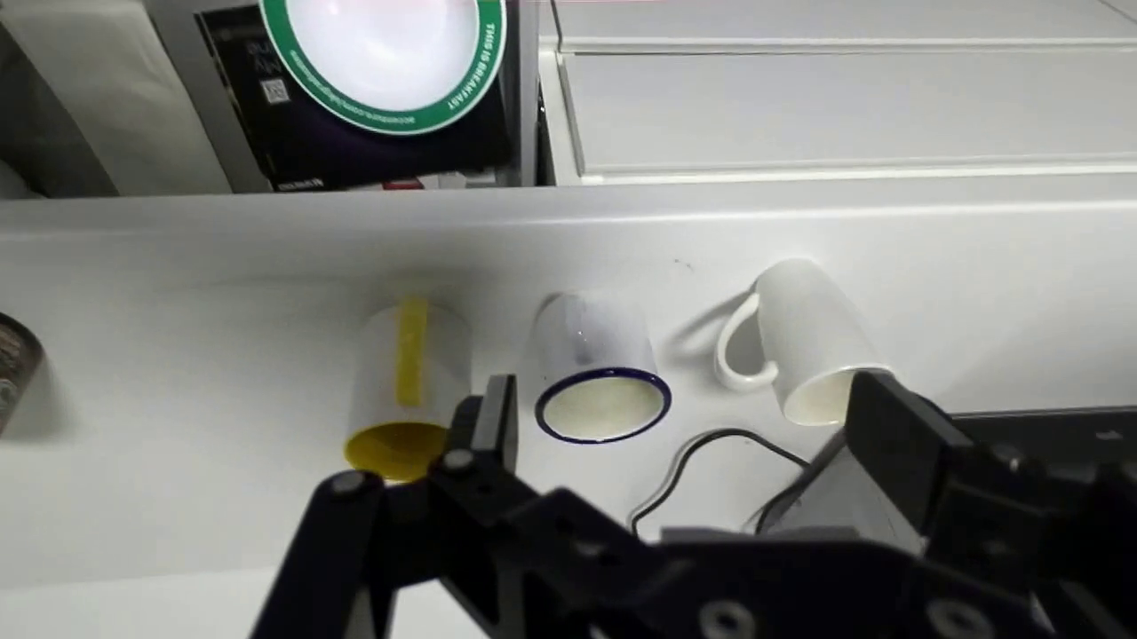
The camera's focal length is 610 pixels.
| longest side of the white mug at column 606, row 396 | 0.107 m |
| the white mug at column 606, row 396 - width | 0.075 m |
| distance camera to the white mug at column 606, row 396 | 0.414 m |
